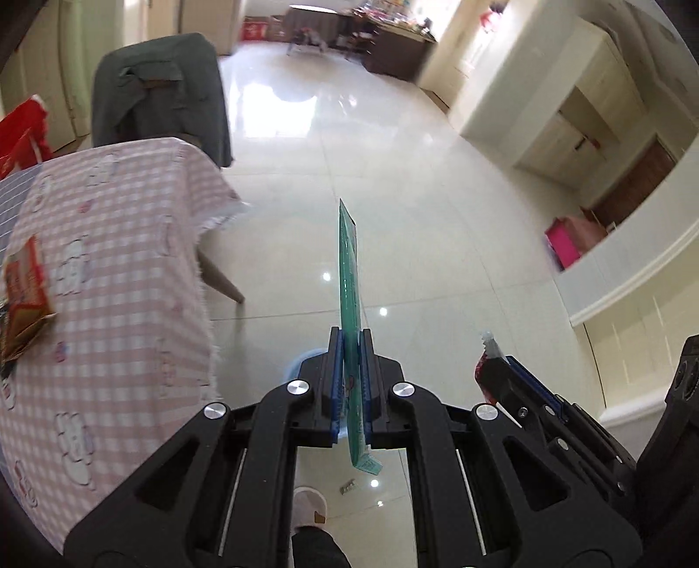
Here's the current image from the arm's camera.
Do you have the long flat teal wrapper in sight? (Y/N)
Y
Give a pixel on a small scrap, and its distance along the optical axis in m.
<348, 485>, 0.70 m
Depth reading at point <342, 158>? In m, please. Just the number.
1.56
